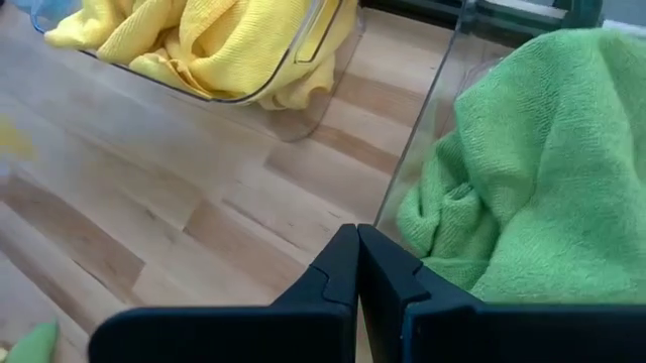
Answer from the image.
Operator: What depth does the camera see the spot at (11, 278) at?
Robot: Roughly 36.1 centimetres.
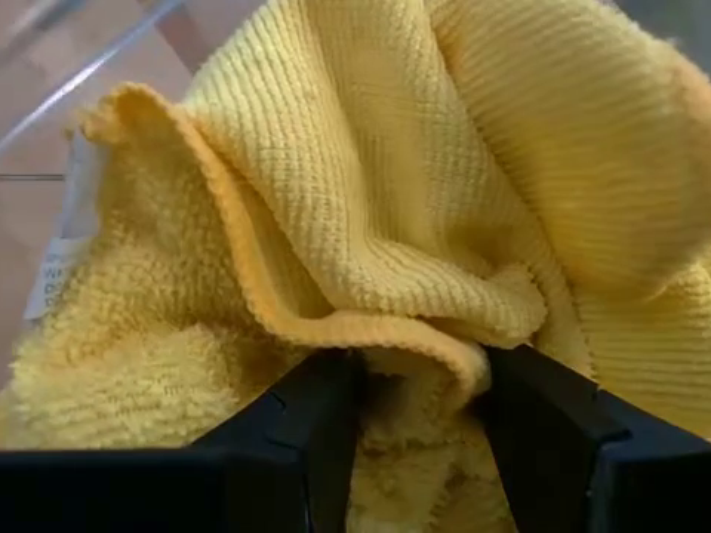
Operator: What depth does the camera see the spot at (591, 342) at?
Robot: Roughly 9.5 centimetres.
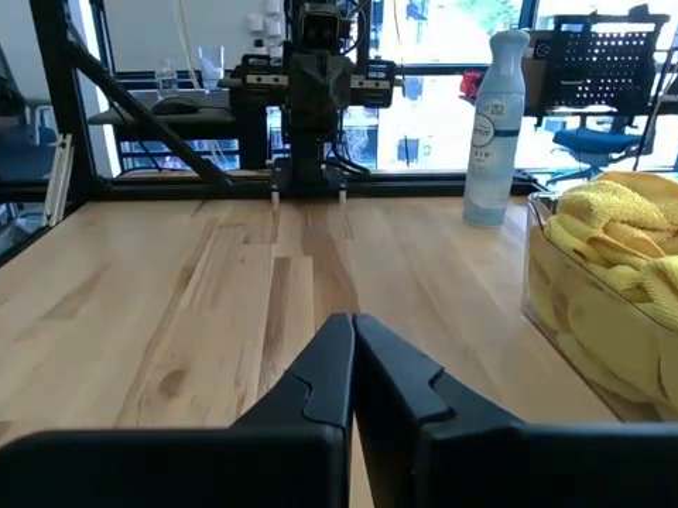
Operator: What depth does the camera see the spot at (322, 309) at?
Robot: Roughly 44.3 centimetres.
